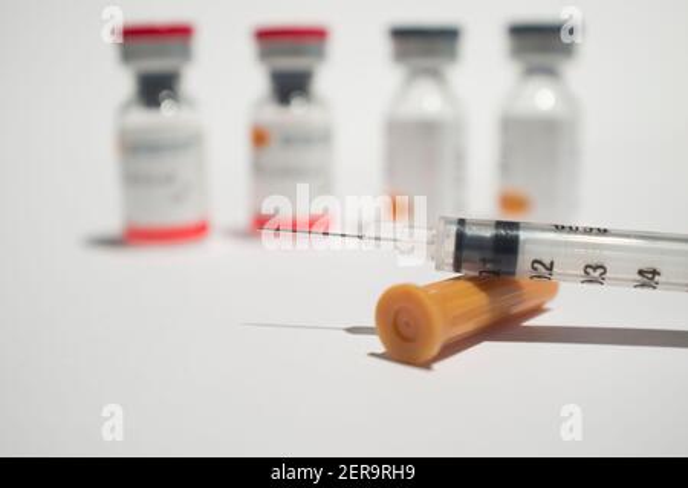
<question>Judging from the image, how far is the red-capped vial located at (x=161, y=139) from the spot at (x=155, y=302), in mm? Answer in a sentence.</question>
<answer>The spot at (x=155, y=302) lies at a distance from the red-capped vial located at (x=161, y=139) of about 32 millimetres.</answer>
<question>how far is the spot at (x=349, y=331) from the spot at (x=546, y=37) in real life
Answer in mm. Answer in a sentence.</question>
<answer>Measured point to point, the spot at (x=546, y=37) and the spot at (x=349, y=331) are 68 millimetres apart.</answer>
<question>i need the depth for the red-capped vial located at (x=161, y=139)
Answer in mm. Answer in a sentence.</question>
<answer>The distance from the camera to the red-capped vial located at (x=161, y=139) comes out to 209 millimetres.</answer>
